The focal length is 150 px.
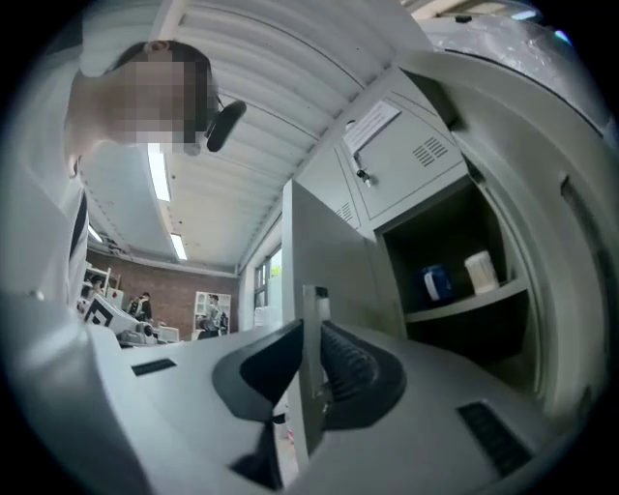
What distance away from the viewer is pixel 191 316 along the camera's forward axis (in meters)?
3.216

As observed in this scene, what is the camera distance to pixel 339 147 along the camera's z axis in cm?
53.1

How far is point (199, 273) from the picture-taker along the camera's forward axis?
379.3 cm

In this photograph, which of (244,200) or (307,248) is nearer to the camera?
(307,248)

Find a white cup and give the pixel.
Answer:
(482, 271)

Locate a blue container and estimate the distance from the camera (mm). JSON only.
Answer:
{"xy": [436, 283], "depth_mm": 244}

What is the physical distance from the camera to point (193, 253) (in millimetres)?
3466

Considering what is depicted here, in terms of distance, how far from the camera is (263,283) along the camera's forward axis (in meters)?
3.380

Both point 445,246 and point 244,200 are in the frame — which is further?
point 244,200

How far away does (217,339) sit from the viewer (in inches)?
2.65

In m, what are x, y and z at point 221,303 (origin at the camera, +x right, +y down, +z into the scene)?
(-2.625, 1.653, 3.781)

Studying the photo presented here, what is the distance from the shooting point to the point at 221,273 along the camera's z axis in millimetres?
4088

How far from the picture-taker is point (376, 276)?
12.17 inches

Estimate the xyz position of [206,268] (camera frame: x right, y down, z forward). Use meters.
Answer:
(-3.200, 0.645, 3.909)

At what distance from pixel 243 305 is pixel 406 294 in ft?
13.264

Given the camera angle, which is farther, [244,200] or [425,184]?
[244,200]

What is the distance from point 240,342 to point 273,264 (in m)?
3.197

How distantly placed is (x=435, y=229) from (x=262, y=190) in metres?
2.190

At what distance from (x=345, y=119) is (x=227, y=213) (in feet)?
7.521
